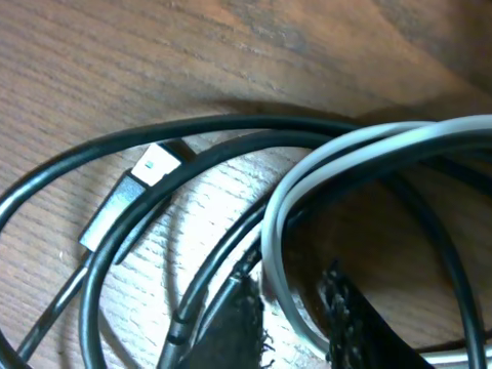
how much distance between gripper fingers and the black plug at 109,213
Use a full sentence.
The distance separating the black plug at 109,213 from the fingertips is 0.061 m.
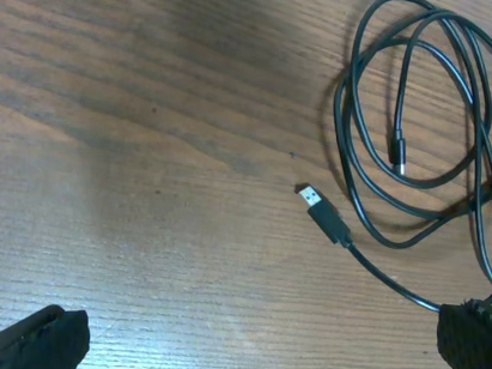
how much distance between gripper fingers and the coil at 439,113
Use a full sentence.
The distance separating the coil at 439,113 from the fingertips is 0.261 m.
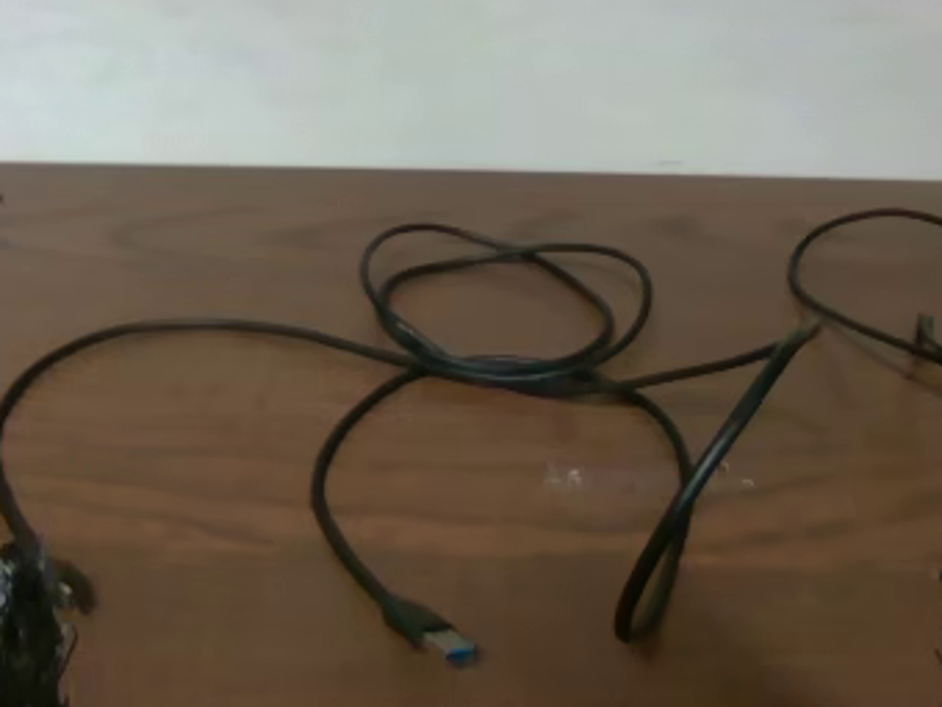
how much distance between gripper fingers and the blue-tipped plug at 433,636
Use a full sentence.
The distance separating the blue-tipped plug at 433,636 from the fingertips is 0.208 m.
